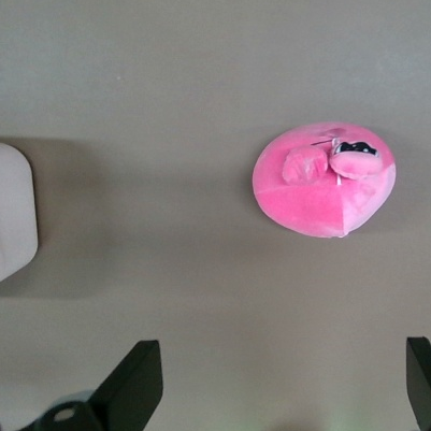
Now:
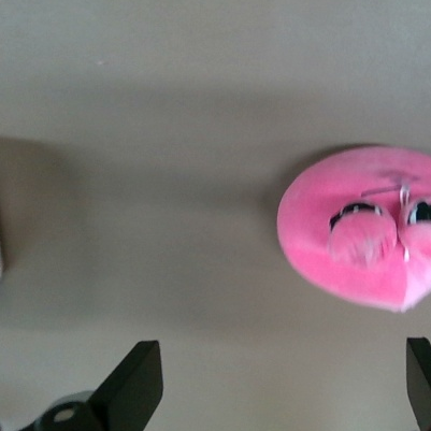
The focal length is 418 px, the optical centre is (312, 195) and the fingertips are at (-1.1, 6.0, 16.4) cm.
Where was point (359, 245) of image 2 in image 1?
[301, 163]
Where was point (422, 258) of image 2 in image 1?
[346, 176]
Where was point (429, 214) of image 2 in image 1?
[348, 148]
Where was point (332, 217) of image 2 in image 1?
[285, 156]
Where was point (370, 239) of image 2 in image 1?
[307, 158]
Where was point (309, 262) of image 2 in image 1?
[275, 200]
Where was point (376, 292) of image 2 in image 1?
[323, 216]
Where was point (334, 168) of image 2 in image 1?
[289, 134]
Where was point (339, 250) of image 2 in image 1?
[289, 173]
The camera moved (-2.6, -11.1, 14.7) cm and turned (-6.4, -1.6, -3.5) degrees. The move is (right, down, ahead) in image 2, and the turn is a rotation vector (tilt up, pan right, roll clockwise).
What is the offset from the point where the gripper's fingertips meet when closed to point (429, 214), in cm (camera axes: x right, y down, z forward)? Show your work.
In image 1: (348, 148)
Lens distortion: small
Corrected for the turn = (348, 148) rotated by (6.4, 1.6, 3.5) degrees = (365, 102)
Parallax in y = 102 − 214 = -112 px
Pixels from centre = 102 − 195 = -93 px
Depth = (focal length × move down − pixels from centre × move ahead) / parallax = (418 × (-11.1) − (-93) × 14.7) / (-112) = (-4639.8 − (-1367.1)) / (-112) = -3272.7 / (-112) = 29.2 cm
Right of the camera = (x − centre x) × depth / focal length = (429 − 312) × 29.2 / 418 = 8.2 cm
Down from the camera = (y − centre y) × depth / focal length = (214 − 195) × 29.2 / 418 = 1.3 cm
Offset = (right, down, depth) − fingertips = (8.2, 1.3, 29.2) − (-1.1, 6.0, 16.4) = (9.3, -4.7, 12.8) cm
Would closing now pinch that exact spot? no
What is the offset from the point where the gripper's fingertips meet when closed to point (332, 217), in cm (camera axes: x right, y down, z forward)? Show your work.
In image 1: (285, 156)
Lens distortion: small
Corrected for the turn = (285, 156) rotated by (6.4, 1.6, 3.5) degrees = (300, 107)
Parallax in y = 107 − 217 = -110 px
Pixels from centre = 107 − 195 = -88 px
Depth = (focal length × move down − pixels from centre × move ahead) / parallax = (418 × (-11.1) − (-88) × 14.7) / (-110) = (-4639.8 − (-1293.6)) / (-110) = -3346.2 / (-110) = 30.4 cm
Right of the camera = (x − centre x) × depth / focal length = (332 − 312) × 30.4 / 418 = 1.5 cm
Down from the camera = (y − centre y) × depth / focal length = (217 − 195) × 30.4 / 418 = 1.6 cm
Offset = (right, down, depth) − fingertips = (1.5, 1.6, 30.4) − (-1.1, 6.0, 16.4) = (2.6, -4.4, 14.0) cm
Would closing now pinch that exact spot? no
